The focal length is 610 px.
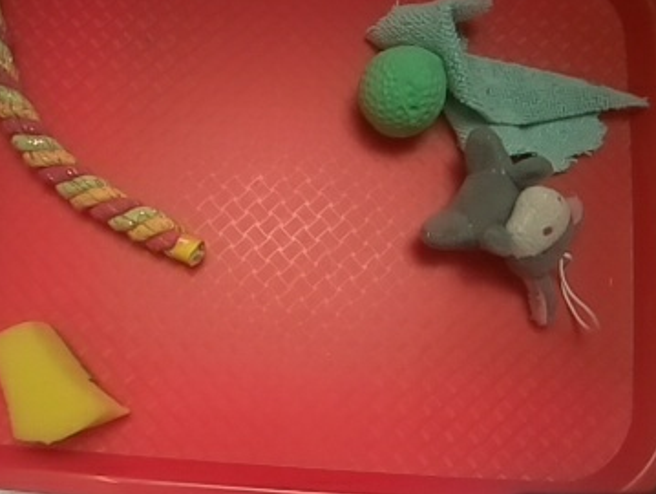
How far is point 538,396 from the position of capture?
0.296m

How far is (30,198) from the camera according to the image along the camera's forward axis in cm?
28.6

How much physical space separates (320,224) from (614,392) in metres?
0.164

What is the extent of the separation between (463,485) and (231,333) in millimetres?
129

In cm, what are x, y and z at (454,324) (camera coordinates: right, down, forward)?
(6.1, 3.7, 29.9)

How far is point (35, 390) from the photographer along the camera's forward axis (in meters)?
0.239

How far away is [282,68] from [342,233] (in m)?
0.090

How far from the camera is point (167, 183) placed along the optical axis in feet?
0.971

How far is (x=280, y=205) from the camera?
0.301m

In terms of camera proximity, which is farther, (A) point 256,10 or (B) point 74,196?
(A) point 256,10

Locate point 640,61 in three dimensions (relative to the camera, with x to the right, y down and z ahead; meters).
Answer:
(0.161, -0.095, 0.337)

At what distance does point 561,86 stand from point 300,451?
22.2cm

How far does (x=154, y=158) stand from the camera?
0.979 ft

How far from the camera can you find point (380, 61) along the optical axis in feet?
0.972

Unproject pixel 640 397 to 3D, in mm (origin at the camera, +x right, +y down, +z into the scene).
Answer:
(151, 72, 300)

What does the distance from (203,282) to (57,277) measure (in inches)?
2.82

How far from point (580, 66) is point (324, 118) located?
0.449 feet

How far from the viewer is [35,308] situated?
274 millimetres

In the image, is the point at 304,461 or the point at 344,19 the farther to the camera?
the point at 344,19

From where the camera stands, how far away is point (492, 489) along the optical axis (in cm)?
27.9

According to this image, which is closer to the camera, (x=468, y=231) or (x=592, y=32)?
(x=468, y=231)
